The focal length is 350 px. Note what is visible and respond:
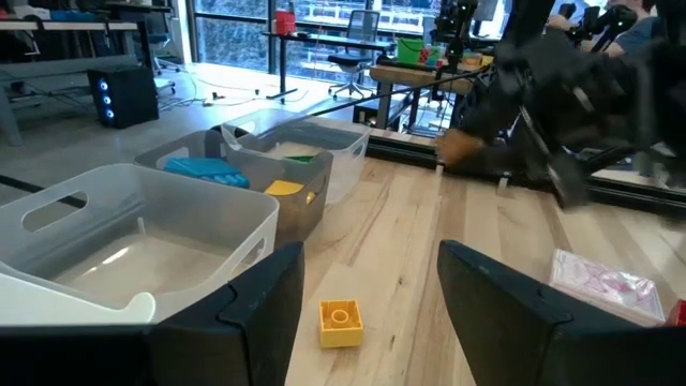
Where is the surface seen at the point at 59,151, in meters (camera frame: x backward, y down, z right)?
(-2.561, -0.332, -2.132)

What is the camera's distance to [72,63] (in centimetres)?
296.3

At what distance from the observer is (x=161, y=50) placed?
4824mm

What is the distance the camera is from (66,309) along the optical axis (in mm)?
227

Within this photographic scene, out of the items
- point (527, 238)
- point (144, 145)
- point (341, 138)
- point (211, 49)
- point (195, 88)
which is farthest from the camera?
point (211, 49)

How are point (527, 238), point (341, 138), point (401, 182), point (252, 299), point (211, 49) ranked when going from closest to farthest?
point (252, 299) < point (527, 238) < point (401, 182) < point (341, 138) < point (211, 49)

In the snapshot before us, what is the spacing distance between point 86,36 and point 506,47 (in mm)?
4037

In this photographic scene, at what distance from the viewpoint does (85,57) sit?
3.19 meters

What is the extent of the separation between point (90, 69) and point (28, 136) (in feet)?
2.47

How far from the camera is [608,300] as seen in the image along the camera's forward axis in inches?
12.78

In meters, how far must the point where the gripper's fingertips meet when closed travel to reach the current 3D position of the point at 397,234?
0.33

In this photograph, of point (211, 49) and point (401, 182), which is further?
point (211, 49)

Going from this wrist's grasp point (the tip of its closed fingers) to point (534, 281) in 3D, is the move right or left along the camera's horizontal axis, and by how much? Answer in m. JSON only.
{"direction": "right", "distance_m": 0.032}

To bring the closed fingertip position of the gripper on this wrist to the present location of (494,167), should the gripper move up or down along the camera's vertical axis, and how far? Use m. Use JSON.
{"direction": "up", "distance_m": 0.047}

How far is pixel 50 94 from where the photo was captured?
3134mm

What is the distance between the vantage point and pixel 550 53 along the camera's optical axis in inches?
10.92

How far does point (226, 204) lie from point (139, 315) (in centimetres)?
15.5

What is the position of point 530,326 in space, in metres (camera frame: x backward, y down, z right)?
(-0.064, 0.024, 0.034)

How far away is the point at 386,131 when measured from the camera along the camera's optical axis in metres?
0.81

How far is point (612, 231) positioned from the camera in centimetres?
47.9

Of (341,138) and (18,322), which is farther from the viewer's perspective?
(341,138)

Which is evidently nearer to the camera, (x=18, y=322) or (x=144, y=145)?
(x=18, y=322)

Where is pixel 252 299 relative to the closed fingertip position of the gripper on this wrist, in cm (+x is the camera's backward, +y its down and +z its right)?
(4.3, 0.1, -2.8)

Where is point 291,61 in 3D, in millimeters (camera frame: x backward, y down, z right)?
(-4520, -1756, -707)

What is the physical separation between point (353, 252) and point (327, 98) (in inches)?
163.49

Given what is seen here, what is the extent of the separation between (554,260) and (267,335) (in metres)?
0.39

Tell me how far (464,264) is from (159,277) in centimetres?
32.2
